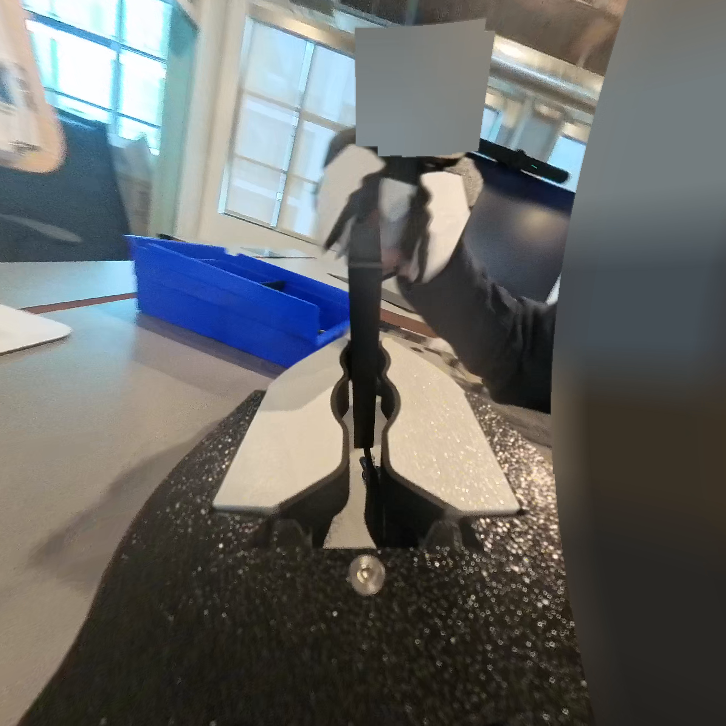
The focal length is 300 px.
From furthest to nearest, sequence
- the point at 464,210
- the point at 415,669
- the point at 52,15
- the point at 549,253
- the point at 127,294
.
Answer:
the point at 52,15, the point at 549,253, the point at 127,294, the point at 464,210, the point at 415,669

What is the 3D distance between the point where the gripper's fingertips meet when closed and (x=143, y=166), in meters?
4.529

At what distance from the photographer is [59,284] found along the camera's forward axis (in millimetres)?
450

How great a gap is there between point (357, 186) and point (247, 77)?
189.51 inches

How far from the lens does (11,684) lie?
0.367 ft

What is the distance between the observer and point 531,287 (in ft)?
9.076

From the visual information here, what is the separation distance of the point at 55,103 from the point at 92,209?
4521 mm

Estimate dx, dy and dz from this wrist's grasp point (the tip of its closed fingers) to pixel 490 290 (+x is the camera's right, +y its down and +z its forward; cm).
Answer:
(15.3, -7.8, 22.2)

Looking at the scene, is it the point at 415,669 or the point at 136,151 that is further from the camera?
the point at 136,151

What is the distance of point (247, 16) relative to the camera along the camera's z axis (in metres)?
3.289

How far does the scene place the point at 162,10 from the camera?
127.35 inches

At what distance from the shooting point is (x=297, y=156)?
12.356ft

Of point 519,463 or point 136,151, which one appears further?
point 136,151

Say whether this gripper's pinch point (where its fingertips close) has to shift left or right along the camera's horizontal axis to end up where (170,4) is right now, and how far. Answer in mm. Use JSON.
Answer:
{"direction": "left", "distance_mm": 1897}

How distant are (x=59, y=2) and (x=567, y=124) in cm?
561.4

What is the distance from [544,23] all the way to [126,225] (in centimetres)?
381.5

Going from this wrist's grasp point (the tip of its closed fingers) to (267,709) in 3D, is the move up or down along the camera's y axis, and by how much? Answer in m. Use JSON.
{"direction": "down", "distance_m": 0.052}

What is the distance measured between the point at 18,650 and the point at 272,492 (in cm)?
15.4

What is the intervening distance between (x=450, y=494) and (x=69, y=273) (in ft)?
2.241

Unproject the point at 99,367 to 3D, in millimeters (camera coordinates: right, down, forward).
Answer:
(-259, 4, 299)

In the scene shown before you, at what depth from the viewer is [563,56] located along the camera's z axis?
2879mm

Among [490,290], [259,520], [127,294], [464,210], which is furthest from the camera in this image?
[127,294]

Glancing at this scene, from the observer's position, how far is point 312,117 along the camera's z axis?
363.0 cm

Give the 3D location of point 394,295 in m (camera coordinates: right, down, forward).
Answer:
(0.119, -0.255, 1.159)

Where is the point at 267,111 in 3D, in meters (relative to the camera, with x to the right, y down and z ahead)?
(-1.135, -2.991, 3.621)

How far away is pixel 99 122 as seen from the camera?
104.9cm

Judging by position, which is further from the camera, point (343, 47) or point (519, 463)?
point (343, 47)
